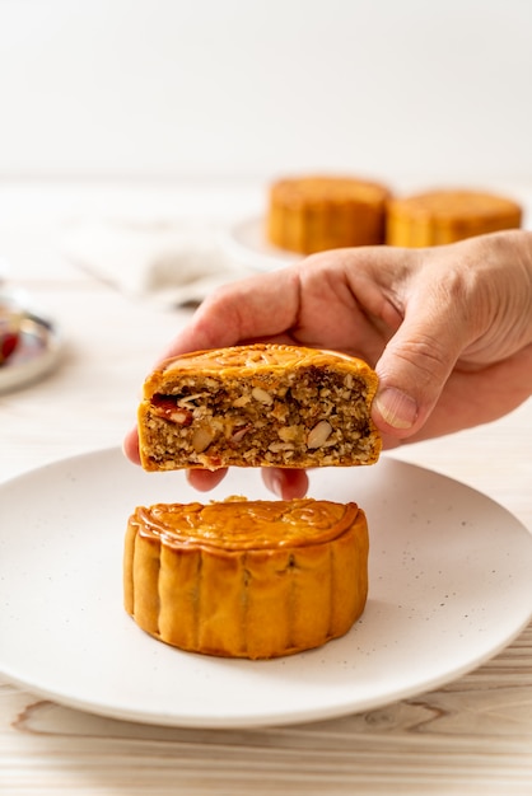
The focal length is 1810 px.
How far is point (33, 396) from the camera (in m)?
0.807
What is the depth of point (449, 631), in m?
0.550
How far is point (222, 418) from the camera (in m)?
0.603
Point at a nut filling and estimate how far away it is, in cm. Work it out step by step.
Position in the image: (260, 418)
Endpoints: (140, 426), (369, 413)
Size in the image = sqrt((369 - 140)^2 + (426 - 413)^2) = 229 px
Actual size: about 7.6 cm
Depth = focal length * actual size / size in the image = 1810 * 7.6 / 229 = 60.1 cm
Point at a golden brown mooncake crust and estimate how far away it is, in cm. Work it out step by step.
Position in the image: (246, 575)
Endpoints: (124, 577), (365, 570)
Size in the image = sqrt((365 - 124)^2 + (577 - 570)^2) = 241 px
Actual size: about 7.4 cm
Depth = focal length * actual size / size in the image = 1810 * 7.4 / 241 = 55.6 cm
